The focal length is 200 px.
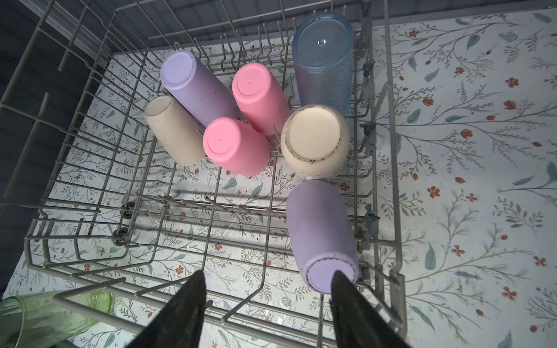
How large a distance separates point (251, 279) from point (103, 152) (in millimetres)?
524

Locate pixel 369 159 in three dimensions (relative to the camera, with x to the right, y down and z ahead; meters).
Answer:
(0.176, -0.016, 0.338)

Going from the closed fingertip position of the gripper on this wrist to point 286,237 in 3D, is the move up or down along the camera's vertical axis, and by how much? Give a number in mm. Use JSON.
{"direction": "down", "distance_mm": 60}

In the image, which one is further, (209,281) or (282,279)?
(209,281)

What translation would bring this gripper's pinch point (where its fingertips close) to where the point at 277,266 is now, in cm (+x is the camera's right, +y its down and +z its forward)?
(1.7, 10.3, 23.6)

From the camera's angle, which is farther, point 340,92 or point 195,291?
point 340,92

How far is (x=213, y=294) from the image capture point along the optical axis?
0.337m

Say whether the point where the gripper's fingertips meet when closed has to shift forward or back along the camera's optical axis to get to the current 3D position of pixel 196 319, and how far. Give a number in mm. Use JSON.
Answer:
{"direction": "back", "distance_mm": 23}

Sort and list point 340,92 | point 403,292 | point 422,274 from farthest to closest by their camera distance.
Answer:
point 422,274 → point 340,92 → point 403,292

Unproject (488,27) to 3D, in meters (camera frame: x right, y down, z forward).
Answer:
(0.392, -0.235, 0.346)

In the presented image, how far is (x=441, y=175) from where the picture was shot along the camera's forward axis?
0.302m

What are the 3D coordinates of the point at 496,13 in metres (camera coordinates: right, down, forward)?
(0.410, -0.261, 0.350)

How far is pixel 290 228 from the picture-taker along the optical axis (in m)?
0.228

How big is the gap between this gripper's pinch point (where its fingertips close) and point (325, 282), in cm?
11.4

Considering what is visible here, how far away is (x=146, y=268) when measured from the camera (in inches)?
15.64

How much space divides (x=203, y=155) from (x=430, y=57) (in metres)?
0.456

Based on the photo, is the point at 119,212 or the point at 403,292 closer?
the point at 403,292

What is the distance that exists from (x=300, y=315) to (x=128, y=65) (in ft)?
2.594

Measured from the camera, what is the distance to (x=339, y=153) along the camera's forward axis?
22.5 centimetres

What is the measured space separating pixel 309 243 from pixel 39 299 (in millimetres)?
436

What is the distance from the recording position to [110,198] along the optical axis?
0.480 meters

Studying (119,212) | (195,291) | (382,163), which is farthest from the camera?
(119,212)

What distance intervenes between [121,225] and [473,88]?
2.300 ft

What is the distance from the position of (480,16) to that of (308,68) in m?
0.402

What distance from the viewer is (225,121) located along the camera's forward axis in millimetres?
262

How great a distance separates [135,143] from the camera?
1.686 feet

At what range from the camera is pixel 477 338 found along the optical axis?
0.242 meters
